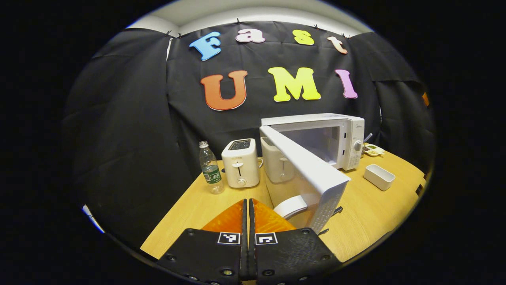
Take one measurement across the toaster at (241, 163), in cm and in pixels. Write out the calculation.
Actual size ≈ 11.3 cm
Edges: (224, 166), (257, 161)
Size in the image = √((257 - 224)² + (166 - 161)²) = 33 px
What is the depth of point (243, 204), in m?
0.122
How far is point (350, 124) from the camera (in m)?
0.337
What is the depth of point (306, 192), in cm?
10.4
